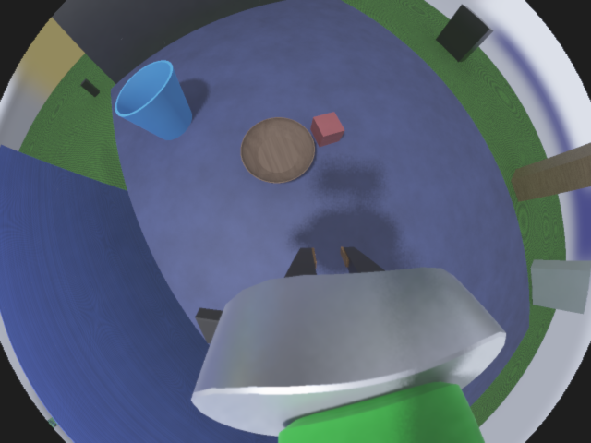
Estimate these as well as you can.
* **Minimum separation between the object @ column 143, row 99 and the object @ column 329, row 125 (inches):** 6.7 inches
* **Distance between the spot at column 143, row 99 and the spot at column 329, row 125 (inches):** 10.3 inches
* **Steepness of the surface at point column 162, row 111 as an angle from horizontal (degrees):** 82 deg
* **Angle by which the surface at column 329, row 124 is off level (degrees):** 0 deg
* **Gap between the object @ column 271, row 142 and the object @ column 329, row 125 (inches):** 0.4 inches
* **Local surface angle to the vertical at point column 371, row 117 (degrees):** 90 deg
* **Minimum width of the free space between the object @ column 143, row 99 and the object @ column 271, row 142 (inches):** 3.9 inches
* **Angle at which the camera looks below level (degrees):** 85 deg
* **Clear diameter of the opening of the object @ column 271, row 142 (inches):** 3.3 inches
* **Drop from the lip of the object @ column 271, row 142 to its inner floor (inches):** 0.7 inches
